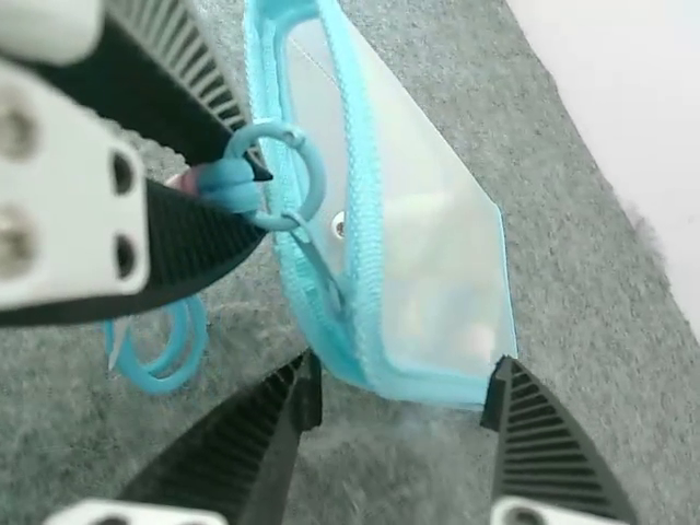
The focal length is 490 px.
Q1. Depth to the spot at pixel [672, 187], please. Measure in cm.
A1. Around 34.2 centimeters.

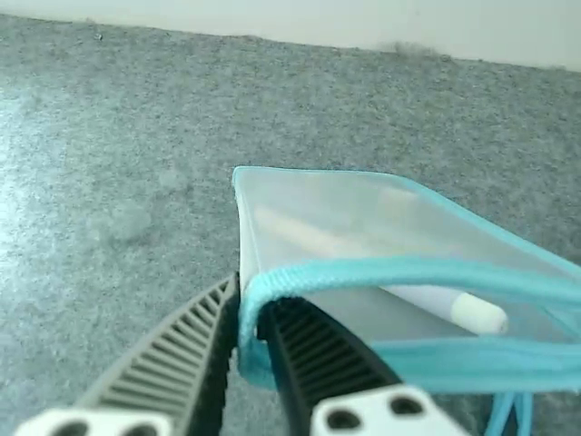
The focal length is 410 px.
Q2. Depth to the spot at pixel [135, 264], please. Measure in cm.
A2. Around 25.2 centimeters.

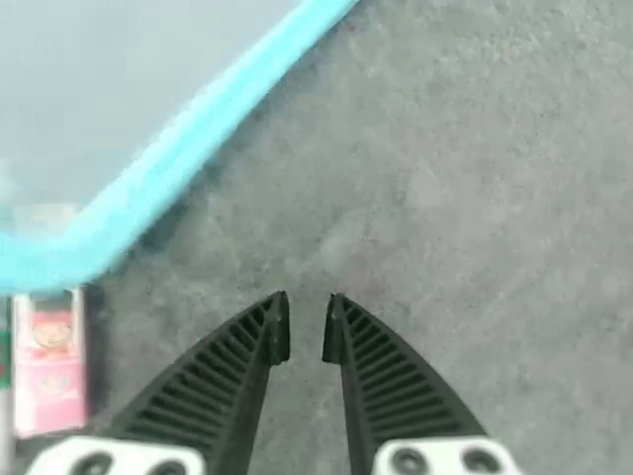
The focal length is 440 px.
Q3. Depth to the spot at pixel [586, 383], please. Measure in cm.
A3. Around 22.4 centimeters.

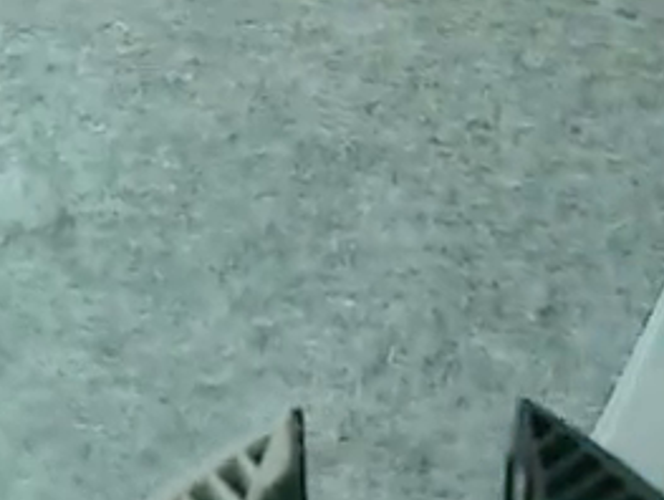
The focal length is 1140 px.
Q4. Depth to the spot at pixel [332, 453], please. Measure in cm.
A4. Around 23.6 centimeters.

